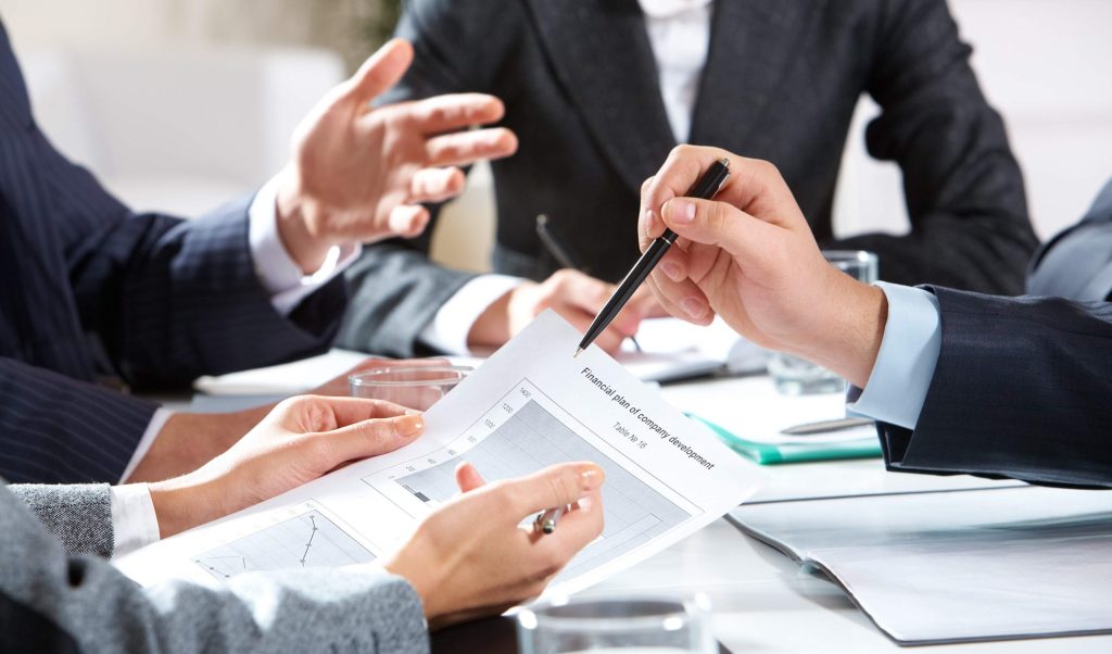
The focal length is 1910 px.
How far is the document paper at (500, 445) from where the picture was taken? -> It's about 995 mm away.
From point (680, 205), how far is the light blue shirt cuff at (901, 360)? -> About 154 mm, straight-line.
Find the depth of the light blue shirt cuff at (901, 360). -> The light blue shirt cuff at (901, 360) sits about 1049 mm away.
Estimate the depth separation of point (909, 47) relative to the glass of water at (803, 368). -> Looks like 511 mm.
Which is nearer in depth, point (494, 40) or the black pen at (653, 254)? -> The black pen at (653, 254), it seems.
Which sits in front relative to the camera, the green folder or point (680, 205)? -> Looks like point (680, 205).
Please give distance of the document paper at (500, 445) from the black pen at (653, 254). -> I get 141 mm.
